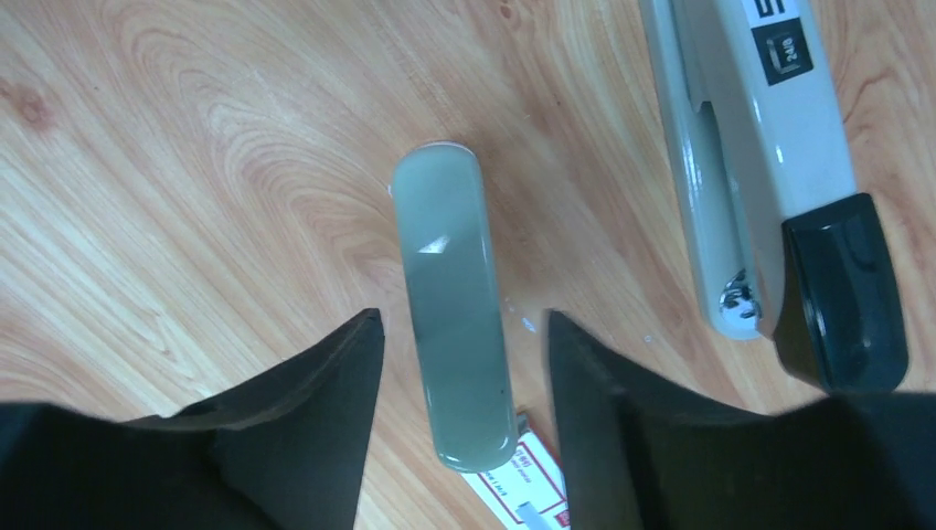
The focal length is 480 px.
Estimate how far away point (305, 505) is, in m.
0.079
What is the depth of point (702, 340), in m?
0.209
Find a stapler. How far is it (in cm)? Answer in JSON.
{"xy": [782, 223], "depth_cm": 13.6}
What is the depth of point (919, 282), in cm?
20.4
